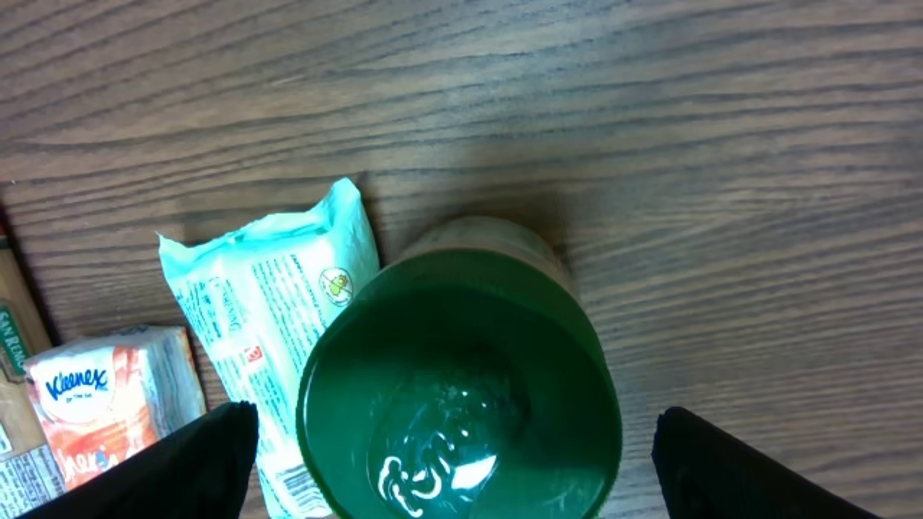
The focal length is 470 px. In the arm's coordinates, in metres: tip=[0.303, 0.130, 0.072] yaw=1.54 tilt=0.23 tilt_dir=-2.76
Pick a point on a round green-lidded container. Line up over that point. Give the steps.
Round green-lidded container: at (459, 423)
Spot straight below the gripper: (456, 429)
Offset right in the picture ~ 0.001 m
Offset up in the picture ~ 0.003 m
Picture right, in the arm's axes = (cos(yaw), sin(yaw)) = (cos(1.54), sin(1.54)) = (0.031, 1.000)
Picture up, in the arm's axes = (-sin(yaw), cos(yaw)) = (-1.000, 0.031)
Move = offset right * picture right + offset up * picture up = 0.001 * (0.031, 1.000) + 0.003 * (-1.000, 0.031) = (-0.003, 0.001) m
Target = tip + move = (0.303, 0.130) + (-0.003, 0.001) = (0.300, 0.131) m
Distance to move = sqrt((-0.003)**2 + 0.001**2) = 0.003 m
Lined up already (within 0.02 m)? 0.003 < 0.02, so yes
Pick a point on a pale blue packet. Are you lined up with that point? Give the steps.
Pale blue packet: at (267, 281)
Spot straight below the gripper: (456, 429)
Offset right in the picture ~ -0.068 m
Offset up in the picture ~ 0.013 m
Picture right, in the arm's axes = (cos(yaw), sin(yaw)) = (cos(1.54), sin(1.54)) = (0.031, 1.000)
Picture up, in the arm's axes = (-sin(yaw), cos(yaw)) = (-1.000, 0.031)
Move = offset right * picture right + offset up * picture up = -0.068 * (0.031, 1.000) + 0.013 * (-1.000, 0.031) = (-0.015, -0.068) m
Target = tip + move = (0.303, 0.130) + (-0.015, -0.068) = (0.288, 0.062) m
Distance to move = sqrt((-0.015)**2 + (-0.068)**2) = 0.070 m
Lined up (within 0.02 m)? 0.070 >= 0.02, so no
